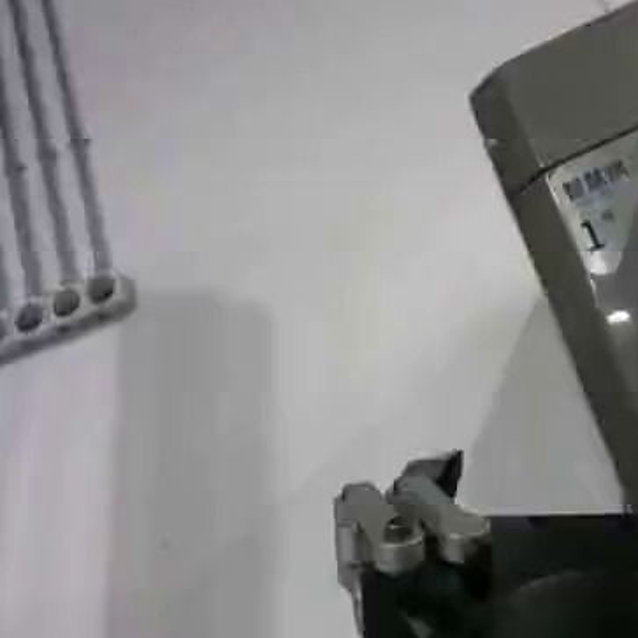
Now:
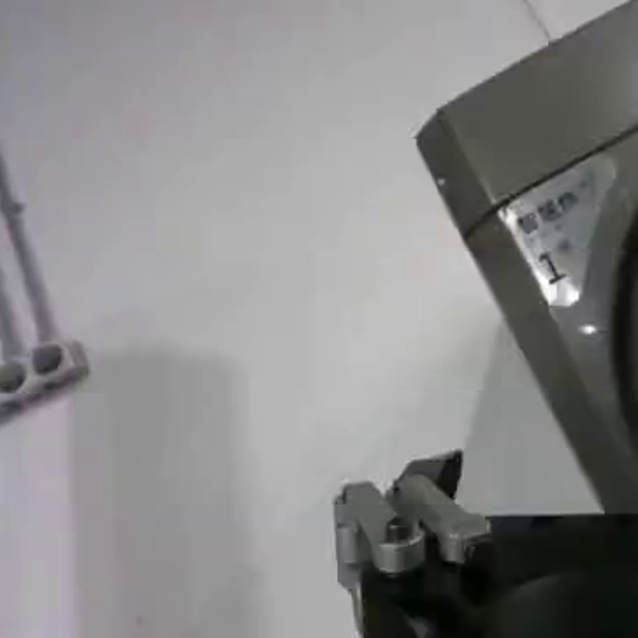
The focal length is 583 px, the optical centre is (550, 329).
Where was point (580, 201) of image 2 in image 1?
[628, 172]
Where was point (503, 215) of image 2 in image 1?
[550, 178]
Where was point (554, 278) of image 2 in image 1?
[594, 246]
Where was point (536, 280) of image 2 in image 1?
[576, 246]
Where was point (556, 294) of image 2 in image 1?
[594, 262]
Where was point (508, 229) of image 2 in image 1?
[554, 193]
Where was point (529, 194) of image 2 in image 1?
[578, 160]
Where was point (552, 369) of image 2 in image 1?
[583, 338]
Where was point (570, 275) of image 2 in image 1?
[610, 245]
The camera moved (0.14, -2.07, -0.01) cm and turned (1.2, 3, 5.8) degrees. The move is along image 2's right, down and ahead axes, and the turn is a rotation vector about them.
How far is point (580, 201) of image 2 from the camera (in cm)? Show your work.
Same point in image 1: (628, 172)
Lens distortion: small
Corrected for the turn = (628, 172) rotated by (-1.2, -3, -5.8) degrees = (581, 180)
Shift in y = 180 - 201 = -21 px
Pixels from centre = 180 - 329 = -149 px
Depth = (focal length * move down - pixels from centre * move ahead) / shift = (583 * (-2.07) - (-149) * (-0.01)) / (-21) = (-1206.81 - 1.49) / (-21) = -1208.3 / (-21) = 57.5 cm
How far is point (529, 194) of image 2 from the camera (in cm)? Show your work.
Same point in image 1: (578, 160)
Lens distortion: small
Corrected for the turn = (578, 160) rotated by (-1.2, -3, -5.8) degrees = (531, 173)
Shift in y = 173 - 194 = -21 px
Pixels from centre = 173 - 329 = -156 px
Depth = (focal length * move down - pixels from centre * move ahead) / shift = (583 * (-2.07) - (-156) * (-0.01)) / (-21) = (-1206.81 - 1.56) / (-21) = -1208.37 / (-21) = 57.5 cm
